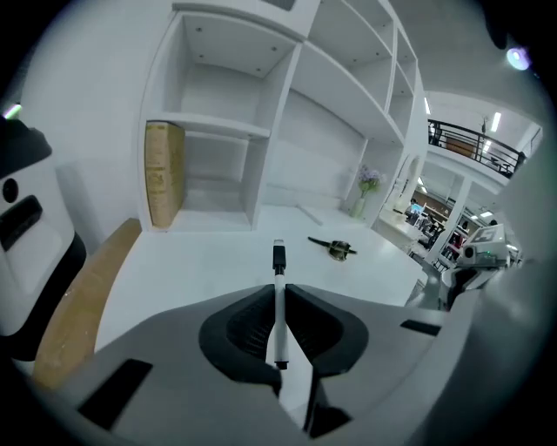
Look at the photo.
How far is point <337, 117> to point <165, 192>, in centimeters?
=> 81.2
Can you see a marker?
=> yes
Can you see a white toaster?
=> no
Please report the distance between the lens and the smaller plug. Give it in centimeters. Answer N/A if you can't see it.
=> N/A
